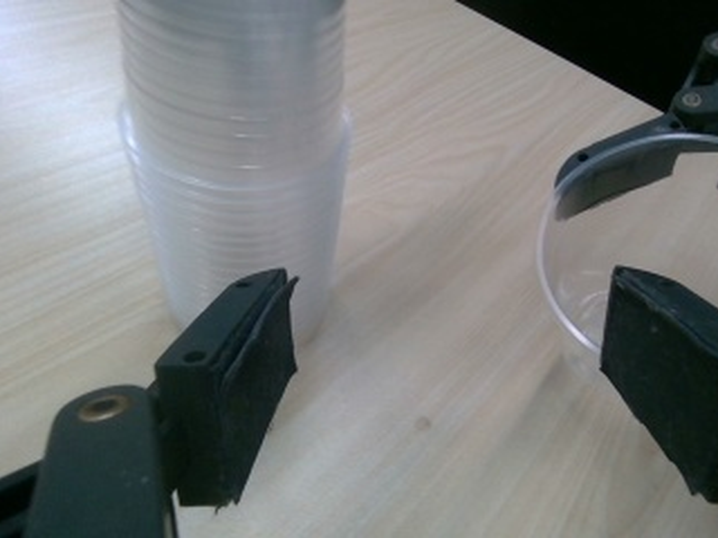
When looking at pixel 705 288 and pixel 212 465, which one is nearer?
pixel 212 465

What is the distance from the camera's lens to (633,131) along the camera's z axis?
0.134 m

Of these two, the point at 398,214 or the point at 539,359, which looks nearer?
the point at 539,359

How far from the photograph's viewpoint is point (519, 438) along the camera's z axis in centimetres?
20.0

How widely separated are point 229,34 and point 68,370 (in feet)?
0.481

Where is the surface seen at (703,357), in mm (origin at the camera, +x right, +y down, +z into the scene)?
(50, 13, 67)

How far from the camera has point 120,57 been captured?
34.1 centimetres

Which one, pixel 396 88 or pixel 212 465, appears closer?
pixel 212 465

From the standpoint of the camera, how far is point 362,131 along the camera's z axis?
0.329 meters

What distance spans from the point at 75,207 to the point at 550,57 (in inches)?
16.94

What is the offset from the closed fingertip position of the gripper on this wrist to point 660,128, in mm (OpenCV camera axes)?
(66, -48, 19)

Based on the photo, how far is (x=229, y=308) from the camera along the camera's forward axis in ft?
0.282

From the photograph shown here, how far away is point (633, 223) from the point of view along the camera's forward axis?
309mm

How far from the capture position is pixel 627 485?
192 mm

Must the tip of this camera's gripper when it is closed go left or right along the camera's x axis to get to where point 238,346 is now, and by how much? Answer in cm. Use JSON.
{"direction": "left", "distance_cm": 3.8}

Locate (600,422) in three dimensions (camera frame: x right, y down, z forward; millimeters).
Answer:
(108, 69, 209)

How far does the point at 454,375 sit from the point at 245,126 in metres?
0.140

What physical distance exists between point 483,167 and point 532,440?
0.188 metres

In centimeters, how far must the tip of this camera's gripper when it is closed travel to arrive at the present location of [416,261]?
14.6

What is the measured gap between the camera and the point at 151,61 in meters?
0.122

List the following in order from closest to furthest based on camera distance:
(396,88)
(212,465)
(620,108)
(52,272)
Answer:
(212,465), (52,272), (396,88), (620,108)

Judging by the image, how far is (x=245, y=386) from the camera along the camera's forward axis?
0.260 ft

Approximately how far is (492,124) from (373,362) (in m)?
0.231

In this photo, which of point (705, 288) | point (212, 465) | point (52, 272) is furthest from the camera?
point (705, 288)

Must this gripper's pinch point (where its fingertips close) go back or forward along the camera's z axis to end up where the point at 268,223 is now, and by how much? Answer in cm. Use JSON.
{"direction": "forward", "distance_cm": 4.1}

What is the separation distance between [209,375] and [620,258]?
0.281 metres

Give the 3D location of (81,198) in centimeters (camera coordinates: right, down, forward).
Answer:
(-13.7, -3.5, 25.4)
